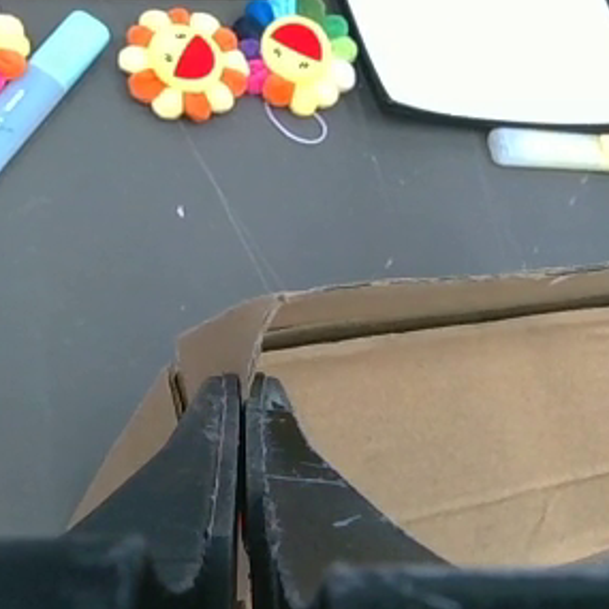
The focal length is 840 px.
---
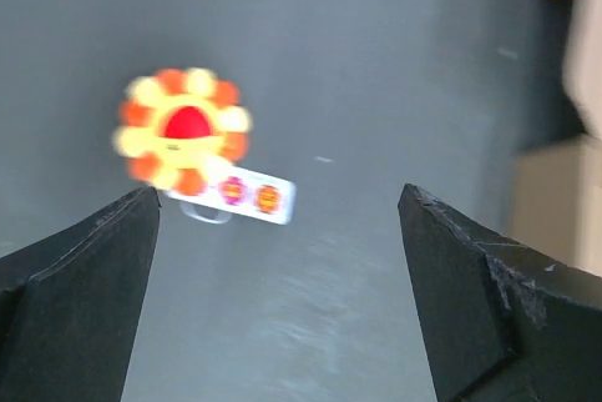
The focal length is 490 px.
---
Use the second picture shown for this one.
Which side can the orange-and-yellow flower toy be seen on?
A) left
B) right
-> A)
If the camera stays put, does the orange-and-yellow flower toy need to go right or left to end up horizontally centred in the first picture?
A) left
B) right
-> B)
